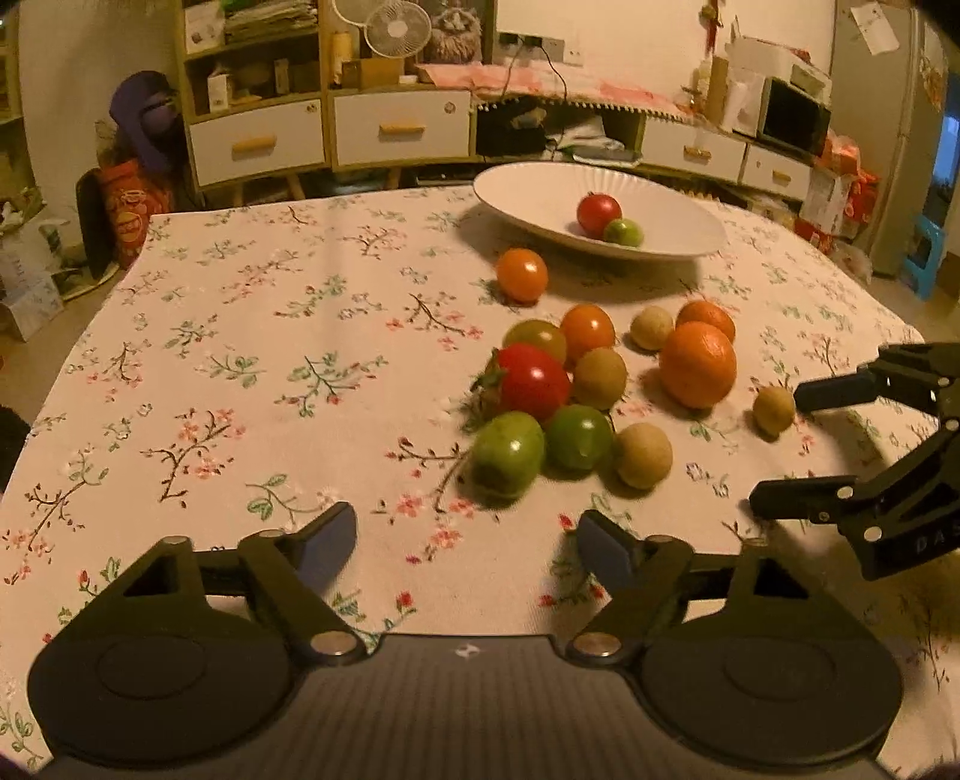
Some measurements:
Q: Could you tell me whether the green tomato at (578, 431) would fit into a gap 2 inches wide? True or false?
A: true
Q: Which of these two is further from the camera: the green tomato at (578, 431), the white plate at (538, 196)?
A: the white plate
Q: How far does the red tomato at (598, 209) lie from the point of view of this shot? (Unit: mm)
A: ~329 millimetres
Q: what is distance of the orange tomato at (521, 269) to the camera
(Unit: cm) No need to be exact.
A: ~26 centimetres
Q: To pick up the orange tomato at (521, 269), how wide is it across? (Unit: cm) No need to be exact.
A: ~3 centimetres
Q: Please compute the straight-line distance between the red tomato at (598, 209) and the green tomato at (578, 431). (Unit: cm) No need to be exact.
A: ~24 centimetres
